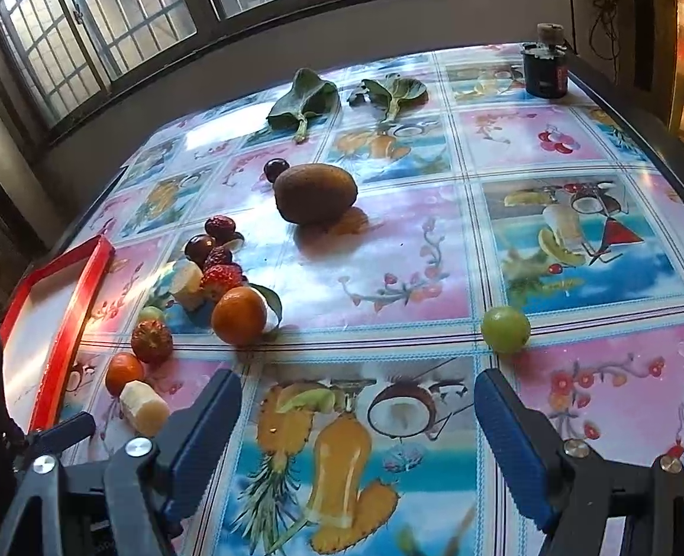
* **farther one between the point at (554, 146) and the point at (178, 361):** the point at (554, 146)
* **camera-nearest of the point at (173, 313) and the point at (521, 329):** the point at (521, 329)
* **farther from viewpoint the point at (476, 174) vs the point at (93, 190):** the point at (93, 190)
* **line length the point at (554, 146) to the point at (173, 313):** 13.9 inches
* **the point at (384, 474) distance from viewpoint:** 5.7 inches
